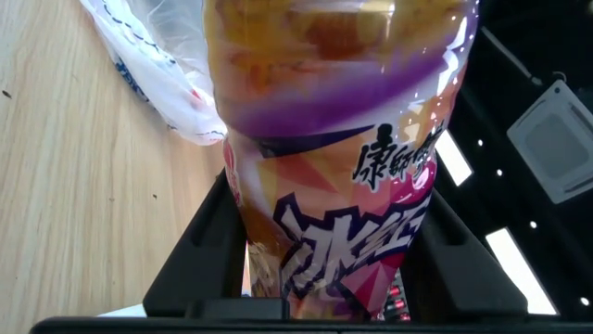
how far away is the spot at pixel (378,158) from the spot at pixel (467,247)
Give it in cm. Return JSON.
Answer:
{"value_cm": 3.8}
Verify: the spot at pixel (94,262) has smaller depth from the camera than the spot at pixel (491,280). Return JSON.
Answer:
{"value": false}
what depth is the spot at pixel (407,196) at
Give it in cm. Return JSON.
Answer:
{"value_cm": 7.5}
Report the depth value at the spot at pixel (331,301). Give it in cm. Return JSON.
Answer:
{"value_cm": 8.9}
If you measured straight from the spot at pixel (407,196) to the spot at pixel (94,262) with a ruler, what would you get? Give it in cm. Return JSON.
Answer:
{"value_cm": 17.5}
